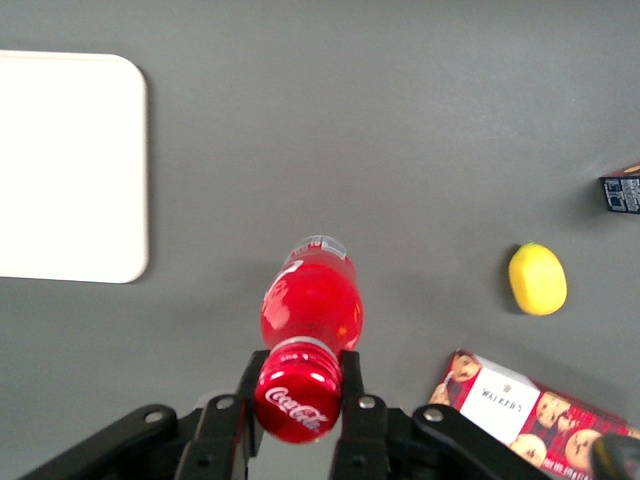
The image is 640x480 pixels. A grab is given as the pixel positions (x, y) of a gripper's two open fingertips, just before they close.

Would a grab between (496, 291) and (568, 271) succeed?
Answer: Yes

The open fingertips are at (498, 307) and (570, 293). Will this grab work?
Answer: Yes

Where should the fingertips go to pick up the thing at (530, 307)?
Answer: [[500, 297], [564, 265]]

